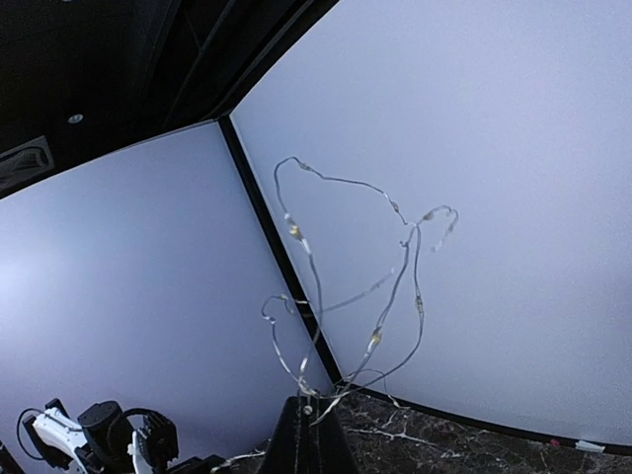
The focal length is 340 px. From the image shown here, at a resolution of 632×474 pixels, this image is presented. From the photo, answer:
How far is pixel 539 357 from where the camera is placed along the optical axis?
1.600ft

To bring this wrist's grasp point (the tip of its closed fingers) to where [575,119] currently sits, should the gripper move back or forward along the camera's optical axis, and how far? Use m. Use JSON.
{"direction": "forward", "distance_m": 0.234}

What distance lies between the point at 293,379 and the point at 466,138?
0.872m

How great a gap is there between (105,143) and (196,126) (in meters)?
2.543

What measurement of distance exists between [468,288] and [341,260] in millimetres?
346

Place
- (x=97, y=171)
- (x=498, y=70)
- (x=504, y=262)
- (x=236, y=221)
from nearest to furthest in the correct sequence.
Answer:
(x=498, y=70) < (x=504, y=262) < (x=97, y=171) < (x=236, y=221)

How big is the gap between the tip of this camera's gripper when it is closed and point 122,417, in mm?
347

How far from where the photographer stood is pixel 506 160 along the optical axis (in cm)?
43.5

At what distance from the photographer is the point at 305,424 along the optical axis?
3.21 inches

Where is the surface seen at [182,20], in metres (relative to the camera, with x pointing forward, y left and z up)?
(2.633, 1.195, 2.080)

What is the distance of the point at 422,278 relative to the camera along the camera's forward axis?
0.656 meters

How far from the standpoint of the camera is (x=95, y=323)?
72.8 centimetres

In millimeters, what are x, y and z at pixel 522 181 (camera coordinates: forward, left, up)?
(425, -318, 83)

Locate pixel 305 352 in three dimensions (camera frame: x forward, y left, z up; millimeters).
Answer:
(1059, 5, -371)

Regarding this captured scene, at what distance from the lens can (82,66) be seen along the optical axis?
6.833 ft

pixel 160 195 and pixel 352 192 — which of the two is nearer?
pixel 352 192

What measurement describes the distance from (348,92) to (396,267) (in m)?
0.373

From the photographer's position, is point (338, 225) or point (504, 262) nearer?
point (504, 262)

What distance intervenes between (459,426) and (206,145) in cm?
101.4

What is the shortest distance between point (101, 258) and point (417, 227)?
2.469 feet

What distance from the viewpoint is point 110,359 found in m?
0.734

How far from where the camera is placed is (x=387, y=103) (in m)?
0.561

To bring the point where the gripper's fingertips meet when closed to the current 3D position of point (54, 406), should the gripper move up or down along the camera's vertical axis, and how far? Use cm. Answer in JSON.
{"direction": "down", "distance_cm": 25.9}

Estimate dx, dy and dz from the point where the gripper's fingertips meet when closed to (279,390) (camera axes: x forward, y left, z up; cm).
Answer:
(89.7, 8.5, -42.9)

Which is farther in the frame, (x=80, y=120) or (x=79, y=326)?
(x=80, y=120)

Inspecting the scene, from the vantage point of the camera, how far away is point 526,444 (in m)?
0.497

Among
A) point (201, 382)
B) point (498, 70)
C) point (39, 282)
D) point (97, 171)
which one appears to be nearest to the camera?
point (498, 70)
